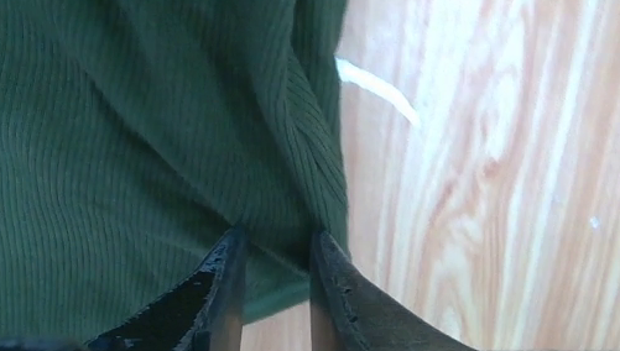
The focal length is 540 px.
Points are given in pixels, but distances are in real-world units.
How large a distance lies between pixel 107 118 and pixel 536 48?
0.382 feet

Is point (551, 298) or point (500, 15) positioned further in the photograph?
point (551, 298)

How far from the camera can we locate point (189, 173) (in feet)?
0.47

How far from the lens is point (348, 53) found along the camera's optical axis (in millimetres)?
143

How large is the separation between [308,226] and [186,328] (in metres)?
0.07

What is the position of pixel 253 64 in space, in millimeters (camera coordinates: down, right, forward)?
(-27, -14, 131)

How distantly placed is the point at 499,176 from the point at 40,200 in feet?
0.44

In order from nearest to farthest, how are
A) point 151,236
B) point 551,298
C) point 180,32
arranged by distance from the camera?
point 180,32
point 151,236
point 551,298

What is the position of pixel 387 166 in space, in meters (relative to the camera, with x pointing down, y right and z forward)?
(-0.003, 0.023, 0.159)

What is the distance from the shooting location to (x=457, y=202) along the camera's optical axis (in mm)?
167

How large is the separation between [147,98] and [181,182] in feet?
0.08

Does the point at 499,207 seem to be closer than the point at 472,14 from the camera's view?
No

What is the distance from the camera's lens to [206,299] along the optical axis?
3.66 inches

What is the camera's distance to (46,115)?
0.446ft

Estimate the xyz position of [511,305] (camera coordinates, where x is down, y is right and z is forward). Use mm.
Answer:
(45, 69, 187)

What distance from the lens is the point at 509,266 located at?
179 millimetres

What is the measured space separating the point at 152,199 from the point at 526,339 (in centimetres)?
14.0

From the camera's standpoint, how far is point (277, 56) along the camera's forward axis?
0.13m

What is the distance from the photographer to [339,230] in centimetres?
15.4

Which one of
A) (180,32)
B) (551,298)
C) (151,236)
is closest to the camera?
(180,32)

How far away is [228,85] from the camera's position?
0.14 meters

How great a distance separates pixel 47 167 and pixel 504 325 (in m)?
0.16
